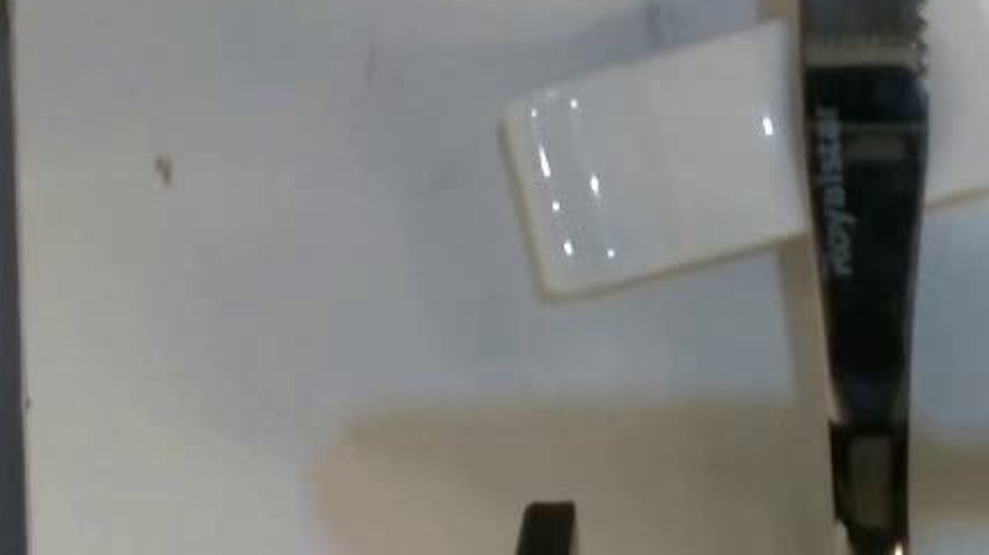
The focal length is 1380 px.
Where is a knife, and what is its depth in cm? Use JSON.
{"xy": [864, 110], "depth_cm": 19.3}
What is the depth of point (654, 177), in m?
0.202
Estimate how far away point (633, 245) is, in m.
0.203
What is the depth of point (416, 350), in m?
0.221
